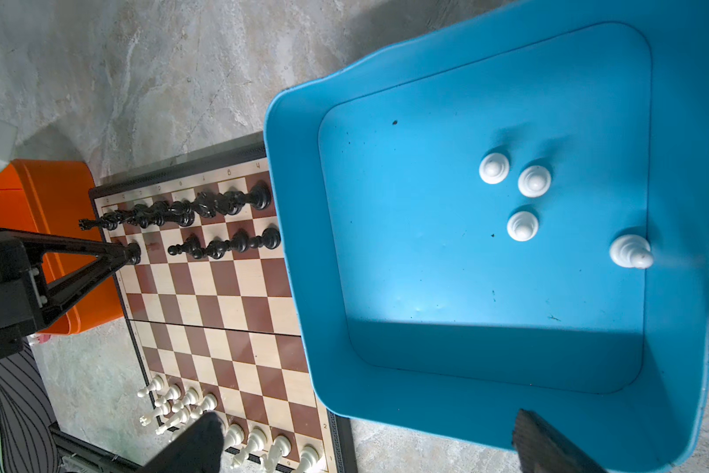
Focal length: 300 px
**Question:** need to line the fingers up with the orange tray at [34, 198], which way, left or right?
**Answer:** Left

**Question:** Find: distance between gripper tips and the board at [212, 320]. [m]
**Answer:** 0.244 meters

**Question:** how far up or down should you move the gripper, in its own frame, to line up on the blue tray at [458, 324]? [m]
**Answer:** 0.039 meters down

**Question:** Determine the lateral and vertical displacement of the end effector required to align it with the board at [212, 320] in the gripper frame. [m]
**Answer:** 0.146 meters left, 0.092 meters down

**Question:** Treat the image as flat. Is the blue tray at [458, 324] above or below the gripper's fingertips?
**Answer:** Above

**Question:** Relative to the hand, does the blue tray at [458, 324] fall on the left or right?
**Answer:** Right

